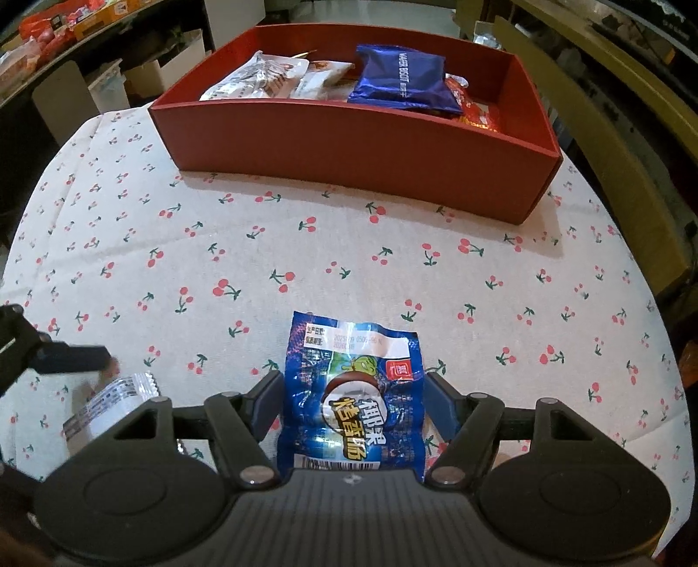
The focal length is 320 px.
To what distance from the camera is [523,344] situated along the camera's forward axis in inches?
6.79

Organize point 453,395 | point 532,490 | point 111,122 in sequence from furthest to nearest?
point 111,122
point 453,395
point 532,490

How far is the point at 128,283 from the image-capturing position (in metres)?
0.19

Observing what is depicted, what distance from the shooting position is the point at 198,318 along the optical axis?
17.9cm

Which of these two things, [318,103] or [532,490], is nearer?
[532,490]

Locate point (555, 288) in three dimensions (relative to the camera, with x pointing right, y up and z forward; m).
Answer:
(0.137, 0.011, 0.189)

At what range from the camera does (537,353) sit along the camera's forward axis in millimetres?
170

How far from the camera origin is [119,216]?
216 mm

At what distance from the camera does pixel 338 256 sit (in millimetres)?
196

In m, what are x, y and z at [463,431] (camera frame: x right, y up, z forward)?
(0.028, -0.032, 0.074)

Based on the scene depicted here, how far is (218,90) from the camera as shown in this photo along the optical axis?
184 mm

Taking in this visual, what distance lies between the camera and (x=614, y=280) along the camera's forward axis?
0.631 feet

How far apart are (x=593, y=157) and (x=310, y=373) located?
0.37 meters

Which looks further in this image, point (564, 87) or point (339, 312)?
point (564, 87)

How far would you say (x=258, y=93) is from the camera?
0.616 feet

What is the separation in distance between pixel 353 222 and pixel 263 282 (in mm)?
70

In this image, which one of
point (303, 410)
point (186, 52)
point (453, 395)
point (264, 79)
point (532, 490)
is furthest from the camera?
point (186, 52)

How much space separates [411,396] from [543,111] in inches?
8.24

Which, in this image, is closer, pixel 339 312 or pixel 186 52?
pixel 339 312

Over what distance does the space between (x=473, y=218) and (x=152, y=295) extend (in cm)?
22.4

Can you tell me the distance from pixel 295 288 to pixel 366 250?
0.162 feet

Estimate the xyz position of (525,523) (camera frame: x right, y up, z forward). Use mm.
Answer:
(29, -36, 39)

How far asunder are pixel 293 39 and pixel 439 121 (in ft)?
0.79
